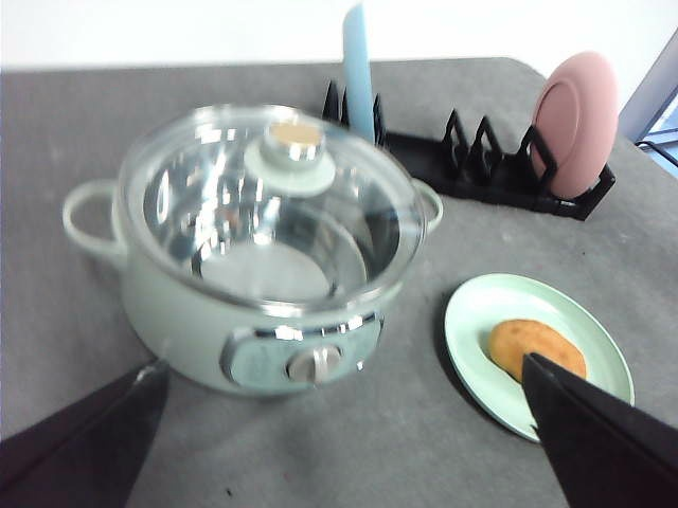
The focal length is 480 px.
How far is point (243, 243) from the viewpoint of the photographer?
499mm

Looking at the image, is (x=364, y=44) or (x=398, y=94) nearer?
(x=364, y=44)

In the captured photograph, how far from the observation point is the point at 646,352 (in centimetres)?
56.9

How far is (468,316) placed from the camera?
533mm

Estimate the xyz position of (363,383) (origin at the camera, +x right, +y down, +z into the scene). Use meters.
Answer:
(0.010, 0.121, 0.445)

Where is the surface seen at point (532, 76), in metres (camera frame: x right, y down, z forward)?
(0.407, -0.400, 1.095)

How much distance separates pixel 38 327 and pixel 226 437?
18.7 cm

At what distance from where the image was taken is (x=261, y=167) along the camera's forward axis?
13.85 inches

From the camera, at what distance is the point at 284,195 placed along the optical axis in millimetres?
352

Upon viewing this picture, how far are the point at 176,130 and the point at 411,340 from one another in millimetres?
299

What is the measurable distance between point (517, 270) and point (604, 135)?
7.51 inches

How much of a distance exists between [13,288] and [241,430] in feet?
0.80

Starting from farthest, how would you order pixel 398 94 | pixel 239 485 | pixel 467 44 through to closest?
pixel 467 44, pixel 398 94, pixel 239 485

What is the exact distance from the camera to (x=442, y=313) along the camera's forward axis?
1.749ft

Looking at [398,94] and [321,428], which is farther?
[398,94]

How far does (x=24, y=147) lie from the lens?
0.55m

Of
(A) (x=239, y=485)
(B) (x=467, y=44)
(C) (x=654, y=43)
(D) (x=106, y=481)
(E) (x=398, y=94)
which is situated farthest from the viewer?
(C) (x=654, y=43)

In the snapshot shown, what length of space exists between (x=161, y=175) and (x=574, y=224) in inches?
22.92

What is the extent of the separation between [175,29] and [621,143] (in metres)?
0.84

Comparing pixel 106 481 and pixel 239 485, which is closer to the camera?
pixel 106 481

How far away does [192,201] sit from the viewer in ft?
1.47

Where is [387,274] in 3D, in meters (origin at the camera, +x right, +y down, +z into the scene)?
(0.027, 0.017, 0.373)

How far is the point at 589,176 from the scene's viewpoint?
0.63m
